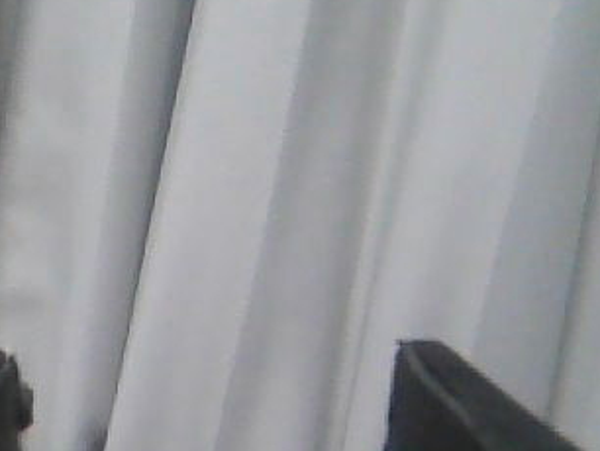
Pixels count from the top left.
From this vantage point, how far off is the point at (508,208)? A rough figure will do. The depth is 0.69 m.
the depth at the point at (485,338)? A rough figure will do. Close to 0.72 m.
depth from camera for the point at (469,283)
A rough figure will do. Estimated at 0.71 m.
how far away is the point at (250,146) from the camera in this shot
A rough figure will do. 0.65 m, roughly.
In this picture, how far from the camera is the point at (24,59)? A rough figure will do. The camera is 0.65 m from the point at (24,59).
